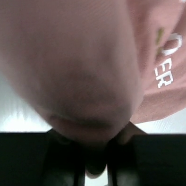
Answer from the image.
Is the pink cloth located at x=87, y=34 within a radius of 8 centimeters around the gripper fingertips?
Yes

